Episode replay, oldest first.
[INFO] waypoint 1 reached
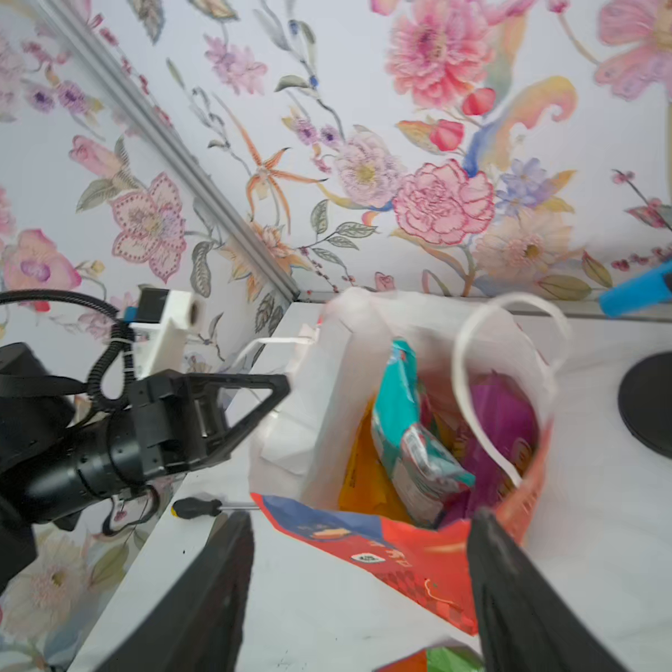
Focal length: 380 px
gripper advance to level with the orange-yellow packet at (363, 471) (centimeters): 21.0
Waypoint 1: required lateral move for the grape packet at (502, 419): right
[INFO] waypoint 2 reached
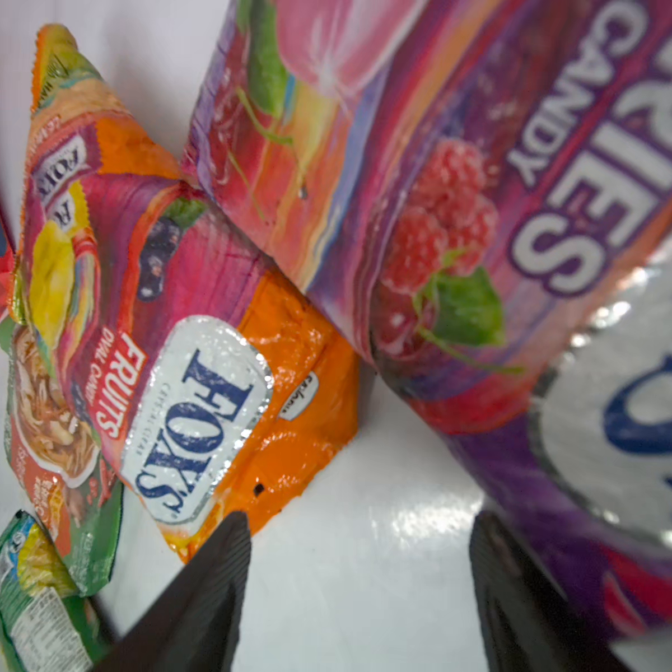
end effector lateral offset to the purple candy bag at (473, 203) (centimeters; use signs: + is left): -1.8
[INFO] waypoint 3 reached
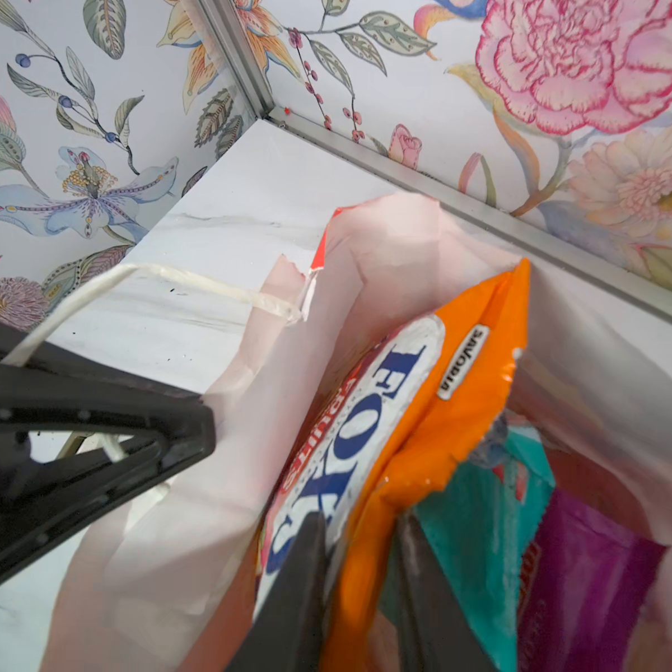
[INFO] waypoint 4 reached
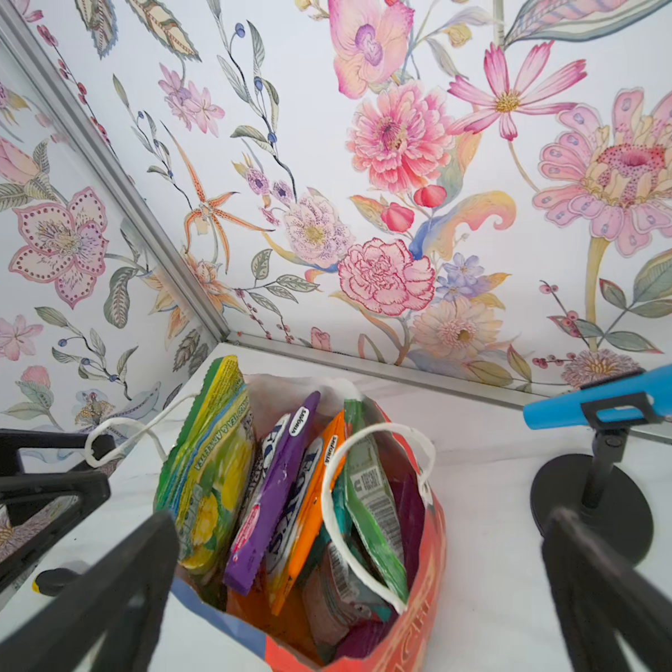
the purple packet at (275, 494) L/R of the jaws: left
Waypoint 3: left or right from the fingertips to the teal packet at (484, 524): right
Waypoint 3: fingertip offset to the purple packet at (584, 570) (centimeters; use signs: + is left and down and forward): [-9.4, 6.6, 3.1]
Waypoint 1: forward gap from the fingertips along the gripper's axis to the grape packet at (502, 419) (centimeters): 17.6
